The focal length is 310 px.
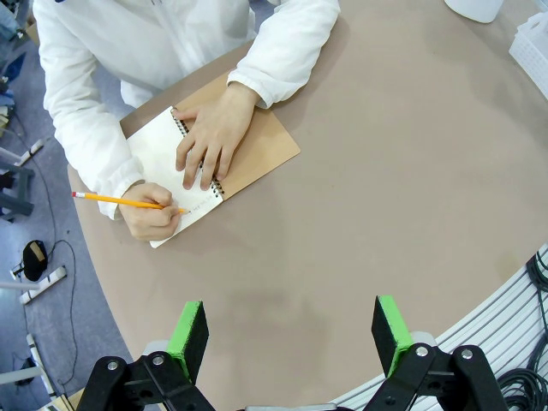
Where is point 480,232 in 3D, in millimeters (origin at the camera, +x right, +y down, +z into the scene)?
(318, 35, 400)

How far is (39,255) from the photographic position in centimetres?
144.8

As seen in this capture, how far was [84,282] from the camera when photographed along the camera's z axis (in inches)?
56.99

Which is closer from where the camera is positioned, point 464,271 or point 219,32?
point 464,271

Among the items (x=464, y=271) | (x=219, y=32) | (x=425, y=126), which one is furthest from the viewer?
(x=219, y=32)

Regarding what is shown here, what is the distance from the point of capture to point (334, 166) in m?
0.46

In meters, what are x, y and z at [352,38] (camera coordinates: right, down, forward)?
(0.145, -0.313, 0.496)

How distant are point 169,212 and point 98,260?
0.20 metres

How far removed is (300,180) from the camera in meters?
0.46

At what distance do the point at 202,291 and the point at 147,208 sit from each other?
148mm

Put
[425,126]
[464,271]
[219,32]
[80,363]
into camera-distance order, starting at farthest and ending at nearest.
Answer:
1. [80,363]
2. [219,32]
3. [425,126]
4. [464,271]

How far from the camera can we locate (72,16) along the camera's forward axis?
360 mm

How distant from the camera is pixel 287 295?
0.43 meters

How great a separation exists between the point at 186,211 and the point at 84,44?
362 millimetres

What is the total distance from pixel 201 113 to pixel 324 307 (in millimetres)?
343

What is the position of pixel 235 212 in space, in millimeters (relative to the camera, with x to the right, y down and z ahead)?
(-56, 5, 466)

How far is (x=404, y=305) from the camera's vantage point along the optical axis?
0.40m

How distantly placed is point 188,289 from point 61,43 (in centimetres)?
48.0

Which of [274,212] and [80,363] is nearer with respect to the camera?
[274,212]

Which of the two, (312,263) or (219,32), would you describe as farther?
(219,32)

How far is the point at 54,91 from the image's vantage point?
1.414 ft

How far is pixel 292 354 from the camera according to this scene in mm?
413

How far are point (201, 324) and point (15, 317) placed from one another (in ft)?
7.62
